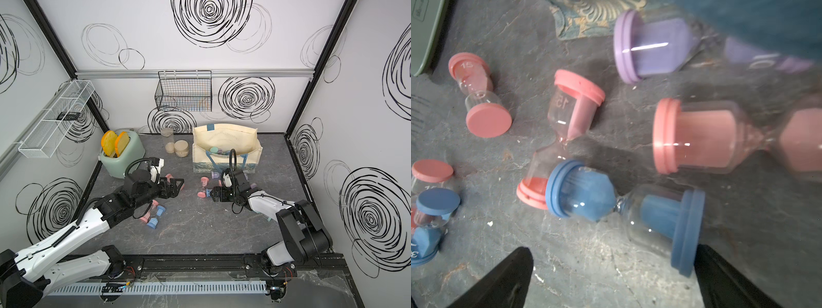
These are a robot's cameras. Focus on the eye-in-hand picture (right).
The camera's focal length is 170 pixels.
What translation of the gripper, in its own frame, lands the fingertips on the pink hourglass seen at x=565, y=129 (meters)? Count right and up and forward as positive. (-0.039, 0.043, 0.070)
